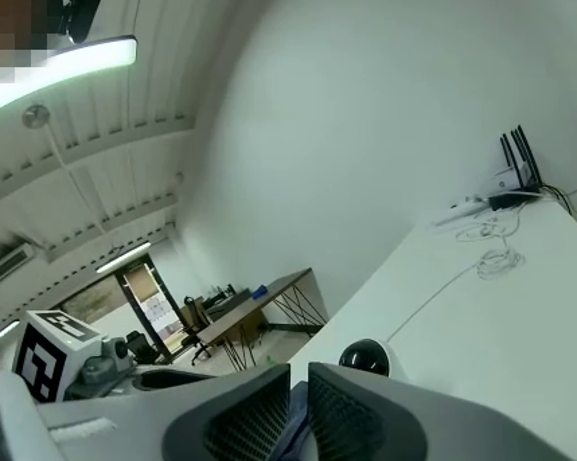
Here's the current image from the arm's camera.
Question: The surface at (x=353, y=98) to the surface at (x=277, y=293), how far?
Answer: Approximately 1.335 m.

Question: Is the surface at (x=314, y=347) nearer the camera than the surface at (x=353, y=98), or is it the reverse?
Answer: The surface at (x=314, y=347).

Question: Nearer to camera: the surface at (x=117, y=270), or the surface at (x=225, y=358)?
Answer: The surface at (x=225, y=358).

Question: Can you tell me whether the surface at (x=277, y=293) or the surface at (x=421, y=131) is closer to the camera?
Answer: The surface at (x=421, y=131).

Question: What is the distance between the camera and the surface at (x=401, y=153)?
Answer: Approximately 0.902 m.

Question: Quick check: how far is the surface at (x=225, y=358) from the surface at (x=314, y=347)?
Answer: Approximately 2.766 m.

